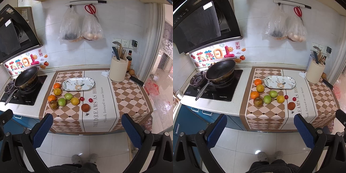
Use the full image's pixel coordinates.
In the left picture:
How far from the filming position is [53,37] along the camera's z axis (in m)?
0.621

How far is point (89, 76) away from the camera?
0.783m

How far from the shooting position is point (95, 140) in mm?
998

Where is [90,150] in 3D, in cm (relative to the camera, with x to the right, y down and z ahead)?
(4.8, 89.4, 89.7)

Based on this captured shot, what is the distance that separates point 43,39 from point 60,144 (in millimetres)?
1369

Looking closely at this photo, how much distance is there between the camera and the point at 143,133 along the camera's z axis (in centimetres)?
6.0

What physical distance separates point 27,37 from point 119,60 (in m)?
0.828

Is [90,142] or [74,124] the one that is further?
[90,142]

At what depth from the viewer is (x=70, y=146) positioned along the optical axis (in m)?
0.937

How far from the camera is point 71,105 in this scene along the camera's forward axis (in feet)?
1.853

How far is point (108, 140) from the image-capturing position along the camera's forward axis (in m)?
0.989

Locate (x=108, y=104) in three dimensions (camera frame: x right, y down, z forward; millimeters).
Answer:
(154, 122, 556)

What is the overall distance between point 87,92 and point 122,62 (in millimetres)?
367

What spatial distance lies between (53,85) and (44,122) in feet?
2.085

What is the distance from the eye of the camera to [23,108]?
554 mm

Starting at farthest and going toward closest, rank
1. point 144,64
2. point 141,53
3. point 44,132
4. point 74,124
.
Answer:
1. point 141,53
2. point 144,64
3. point 74,124
4. point 44,132

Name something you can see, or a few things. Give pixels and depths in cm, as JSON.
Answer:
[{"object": "red-orange fruit", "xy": [85, 107], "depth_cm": 50.4}]

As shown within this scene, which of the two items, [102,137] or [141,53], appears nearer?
[141,53]
